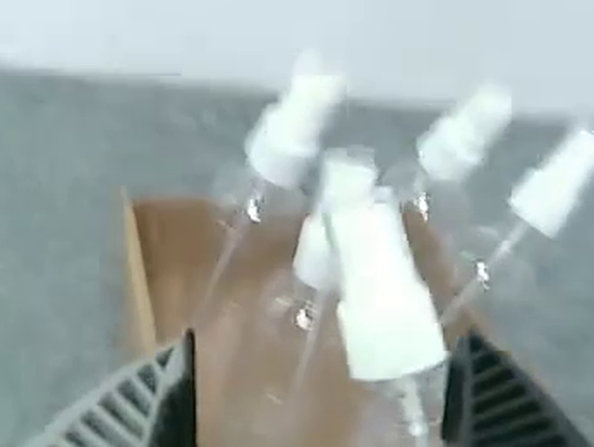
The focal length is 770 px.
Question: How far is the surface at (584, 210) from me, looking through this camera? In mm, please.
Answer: 509

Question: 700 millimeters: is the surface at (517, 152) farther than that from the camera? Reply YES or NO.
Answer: NO.

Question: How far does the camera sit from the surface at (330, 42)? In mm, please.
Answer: 495

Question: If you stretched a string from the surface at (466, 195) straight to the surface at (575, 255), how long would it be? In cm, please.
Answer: 7.5

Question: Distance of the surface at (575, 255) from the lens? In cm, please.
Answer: 47.2

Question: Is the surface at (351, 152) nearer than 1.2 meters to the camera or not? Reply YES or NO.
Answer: YES.

